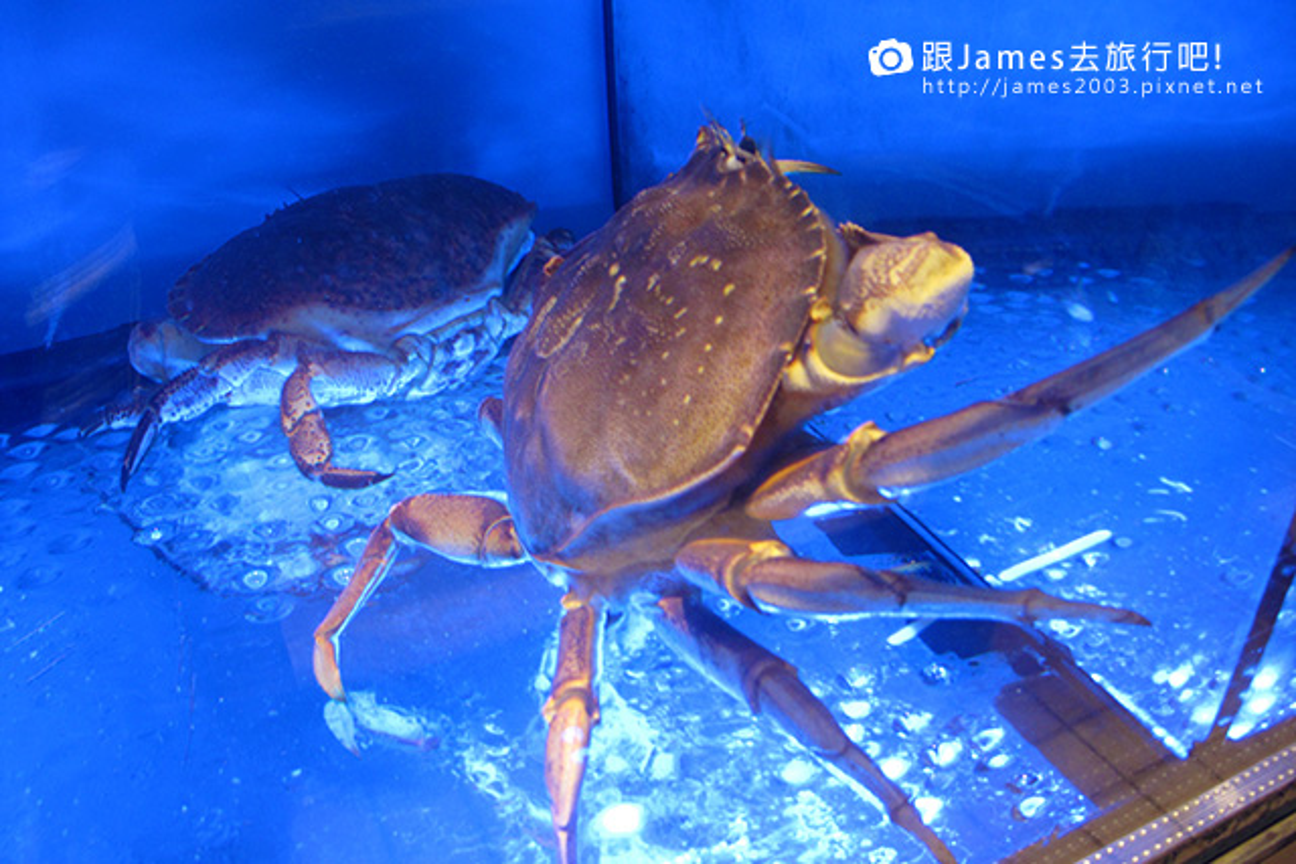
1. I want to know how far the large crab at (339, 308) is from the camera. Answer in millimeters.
435mm
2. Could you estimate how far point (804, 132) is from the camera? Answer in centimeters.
48.2cm
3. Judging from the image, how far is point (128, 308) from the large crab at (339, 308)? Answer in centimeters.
13.3cm
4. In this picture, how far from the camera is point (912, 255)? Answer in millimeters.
191mm
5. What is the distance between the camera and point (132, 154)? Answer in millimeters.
443mm
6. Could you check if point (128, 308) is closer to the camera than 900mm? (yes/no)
Yes
